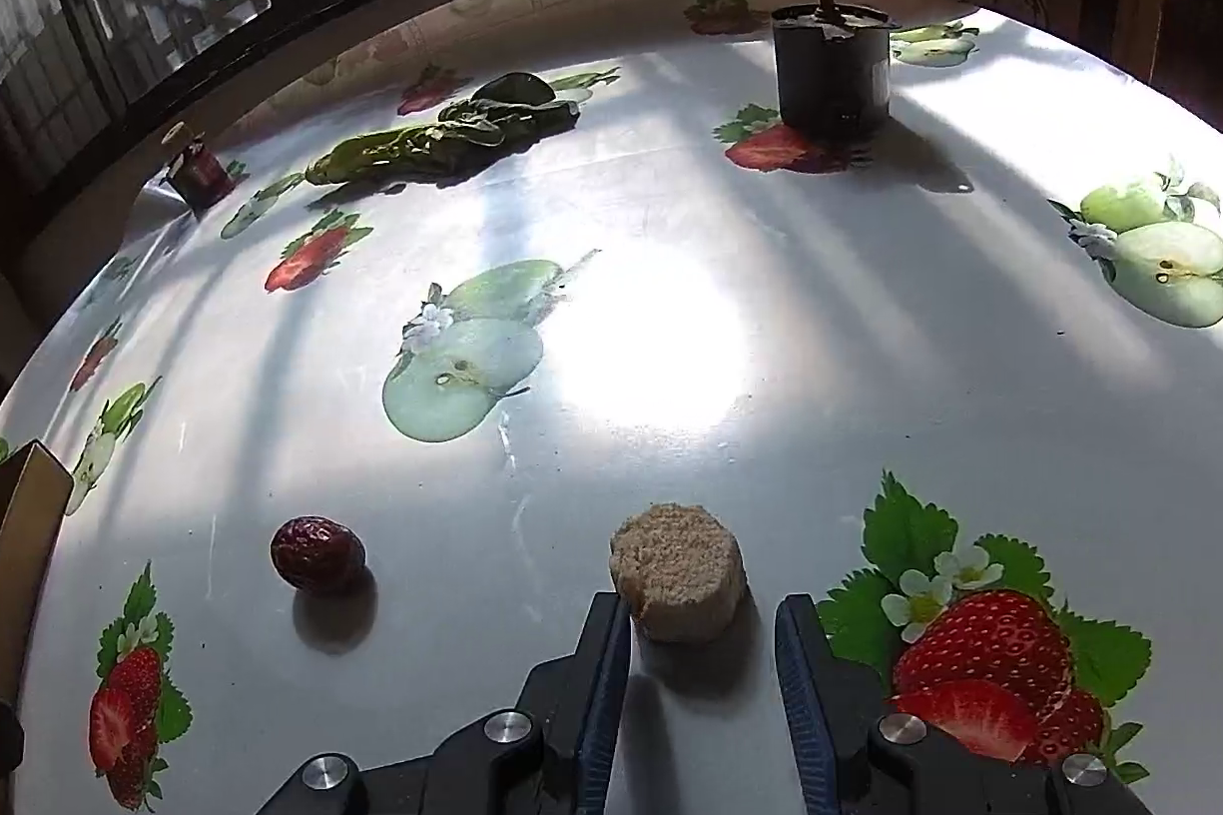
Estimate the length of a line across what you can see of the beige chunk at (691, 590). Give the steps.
Real span ~ 3.0 cm
Edge pixels: (645, 510), (717, 634)
Span in the image = sqrt((717 - 645)**2 + (634 - 510)**2) = 143 px
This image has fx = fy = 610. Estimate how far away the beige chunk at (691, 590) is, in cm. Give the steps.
Depth = focal length * real span / span in the image = 610 * 3.0 / 143 = 12.8 cm
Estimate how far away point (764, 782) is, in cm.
10.8
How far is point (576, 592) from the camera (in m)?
0.141
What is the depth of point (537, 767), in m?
0.070
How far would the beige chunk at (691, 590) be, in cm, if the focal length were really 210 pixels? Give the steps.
Depth = focal length * real span / span in the image = 210 * 3.0 / 143 = 4.4 cm
